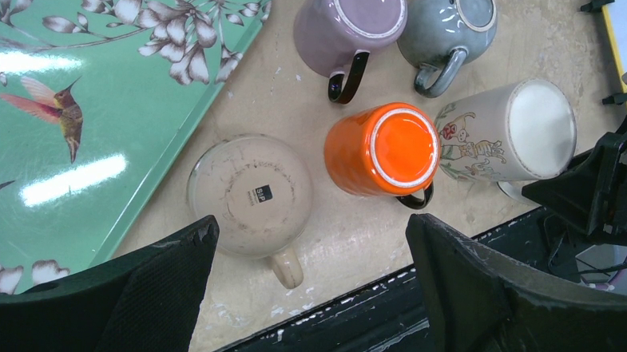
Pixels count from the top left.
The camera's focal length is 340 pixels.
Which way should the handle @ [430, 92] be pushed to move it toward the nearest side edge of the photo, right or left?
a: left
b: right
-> b
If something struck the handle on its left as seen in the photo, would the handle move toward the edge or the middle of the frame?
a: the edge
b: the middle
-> a
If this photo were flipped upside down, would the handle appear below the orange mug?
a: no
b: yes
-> b
